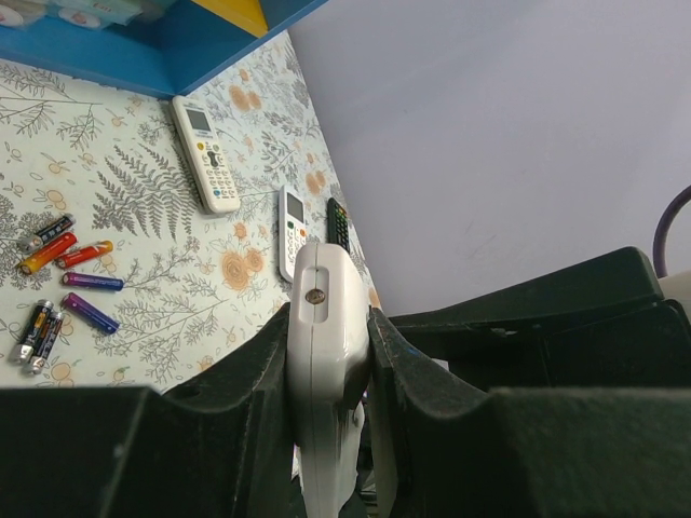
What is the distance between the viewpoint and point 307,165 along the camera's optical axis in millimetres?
713

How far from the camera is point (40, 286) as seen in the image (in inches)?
11.54

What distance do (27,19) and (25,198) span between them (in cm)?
13.5

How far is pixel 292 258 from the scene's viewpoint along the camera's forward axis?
548 mm

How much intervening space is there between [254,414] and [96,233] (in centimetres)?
33.5

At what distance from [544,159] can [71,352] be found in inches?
27.97

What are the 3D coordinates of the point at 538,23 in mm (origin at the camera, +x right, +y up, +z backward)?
(325, 388, -677)

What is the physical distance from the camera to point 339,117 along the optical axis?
84.5cm

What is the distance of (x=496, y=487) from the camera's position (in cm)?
3.5

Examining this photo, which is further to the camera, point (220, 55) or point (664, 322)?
point (220, 55)

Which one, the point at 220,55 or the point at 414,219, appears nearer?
the point at 220,55

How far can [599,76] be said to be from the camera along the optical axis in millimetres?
651

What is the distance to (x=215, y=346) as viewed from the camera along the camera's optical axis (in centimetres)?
41.7

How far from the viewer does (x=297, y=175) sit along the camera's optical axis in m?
0.674

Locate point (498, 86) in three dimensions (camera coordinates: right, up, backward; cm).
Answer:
(27.4, 30.0, -71.5)

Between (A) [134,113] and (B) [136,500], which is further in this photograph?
(A) [134,113]

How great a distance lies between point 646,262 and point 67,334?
1.124ft
